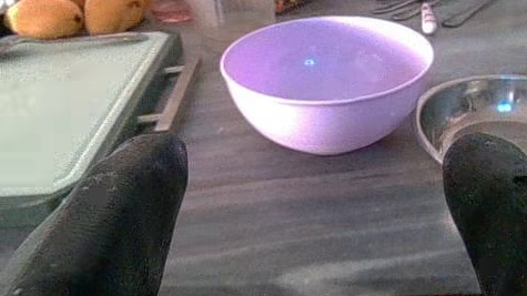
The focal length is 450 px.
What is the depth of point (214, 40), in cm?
46.2
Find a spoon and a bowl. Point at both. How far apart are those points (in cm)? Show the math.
Spoon: pixel (3, 44), depth ~ 47.3 cm
Bowl: pixel (324, 84), depth ~ 34.2 cm
Offset in the image plane ~ 33.5 cm
Depth offset = 47.3 - 34.2 = 13.1 cm
Total distance = sqrt(offset in the image plane**2 + depth offset**2) = sqrt(33.5**2 + 13.1**2) = 36.0 cm
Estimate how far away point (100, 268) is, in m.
0.061
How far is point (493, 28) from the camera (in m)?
0.466
